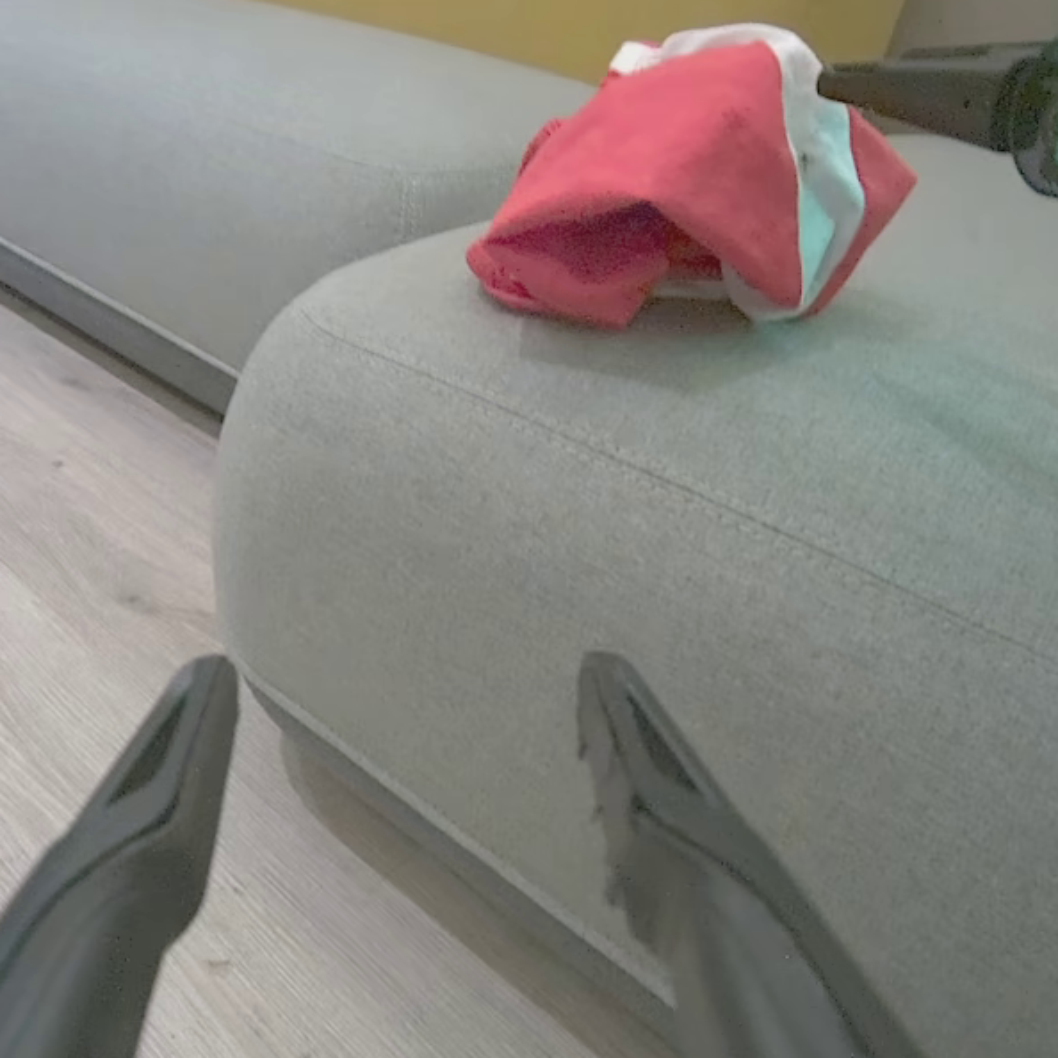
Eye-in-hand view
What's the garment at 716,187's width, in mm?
137 millimeters

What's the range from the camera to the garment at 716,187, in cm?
34.6 centimeters

